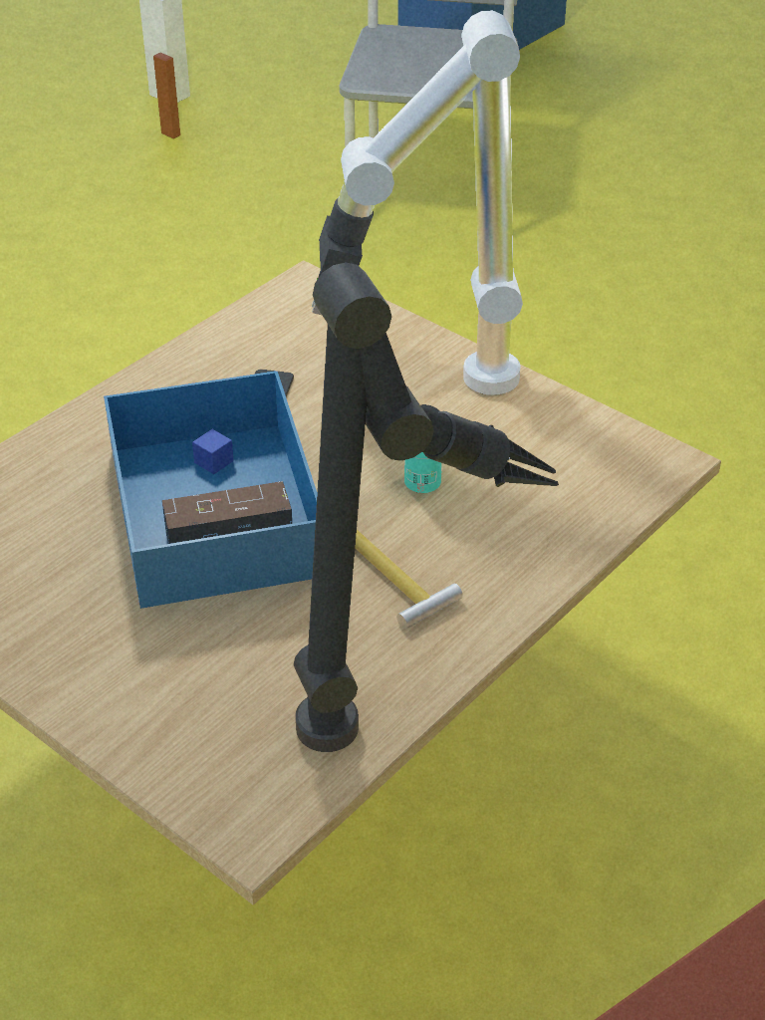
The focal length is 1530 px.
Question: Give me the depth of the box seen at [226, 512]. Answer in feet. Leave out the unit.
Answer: 8.0

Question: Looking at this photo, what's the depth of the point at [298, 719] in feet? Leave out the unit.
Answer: 7.1

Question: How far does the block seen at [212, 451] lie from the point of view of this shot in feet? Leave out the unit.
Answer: 8.5

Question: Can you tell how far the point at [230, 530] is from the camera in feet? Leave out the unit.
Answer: 8.0

